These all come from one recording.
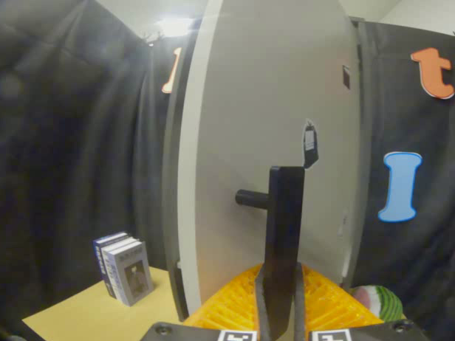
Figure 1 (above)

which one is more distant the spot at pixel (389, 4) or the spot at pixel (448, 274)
spot at pixel (389, 4)
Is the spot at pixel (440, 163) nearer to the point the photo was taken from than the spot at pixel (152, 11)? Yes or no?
Yes
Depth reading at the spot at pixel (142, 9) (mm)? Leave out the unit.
1836
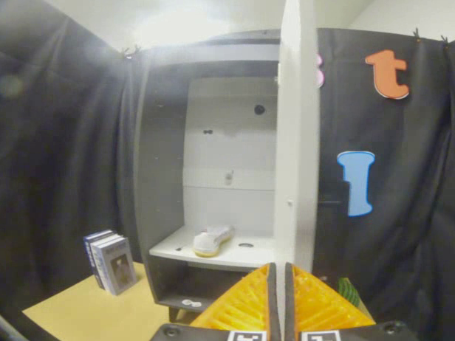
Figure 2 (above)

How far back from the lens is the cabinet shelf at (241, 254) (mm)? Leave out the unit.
589
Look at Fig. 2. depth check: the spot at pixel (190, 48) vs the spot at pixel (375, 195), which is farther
spot at pixel (375, 195)
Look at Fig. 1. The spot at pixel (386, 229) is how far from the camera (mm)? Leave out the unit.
735
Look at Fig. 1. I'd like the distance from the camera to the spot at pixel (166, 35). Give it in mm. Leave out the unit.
1098
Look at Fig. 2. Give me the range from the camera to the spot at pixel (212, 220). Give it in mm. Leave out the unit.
849
